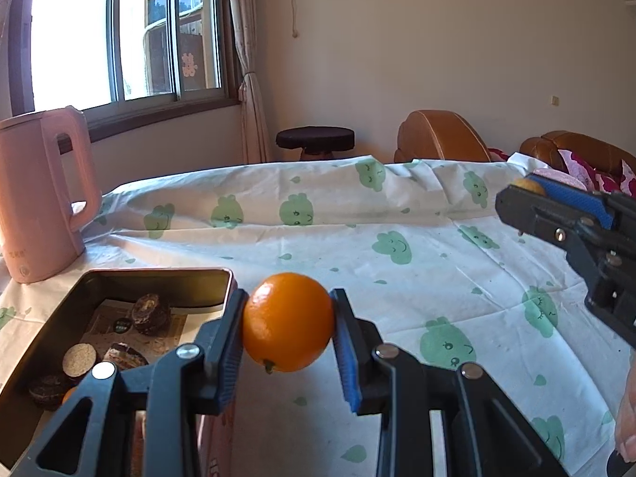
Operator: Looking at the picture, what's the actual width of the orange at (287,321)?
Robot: I'd estimate 1.3 in.
